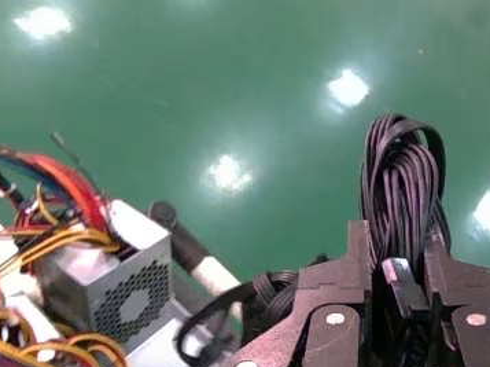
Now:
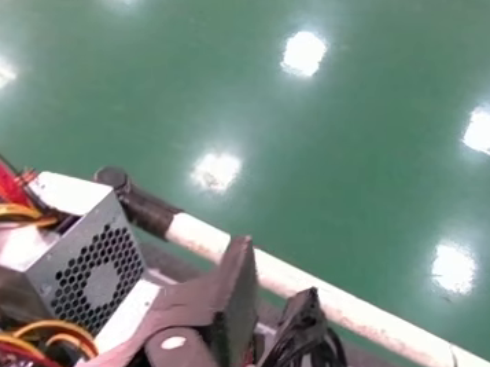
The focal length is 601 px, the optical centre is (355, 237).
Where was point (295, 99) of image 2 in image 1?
[327, 141]
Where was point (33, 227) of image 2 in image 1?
[101, 250]
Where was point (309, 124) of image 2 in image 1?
[332, 168]
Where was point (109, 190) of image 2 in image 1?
[165, 233]
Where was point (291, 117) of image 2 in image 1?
[318, 157]
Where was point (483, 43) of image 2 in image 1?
out of view
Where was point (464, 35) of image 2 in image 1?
out of view
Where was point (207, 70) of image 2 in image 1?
[255, 91]
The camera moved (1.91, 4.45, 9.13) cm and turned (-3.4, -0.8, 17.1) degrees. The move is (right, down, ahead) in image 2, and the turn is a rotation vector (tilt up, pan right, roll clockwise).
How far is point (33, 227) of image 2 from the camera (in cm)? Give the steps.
In image 1: (101, 250)
Lens distortion: small
Corrected for the turn = (101, 250) rotated by (3.4, 0.8, -17.1) degrees = (121, 287)
Shift in x = 121 − 33 = 88 px
Pixels from centre = 121 − 355 = -234 px
Depth = (focal length × move right − pixels from centre × move ahead) ÷ shift = (601 × 1.91 − (-234) × 9.13) ÷ 88 = (1147.91 − (-2136.42)) ÷ 88 = 3284.33 ÷ 88 = 37.3 cm
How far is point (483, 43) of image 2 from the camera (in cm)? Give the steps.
In image 1: out of view, so can't triangulate
Depth ≈ 272.3 cm
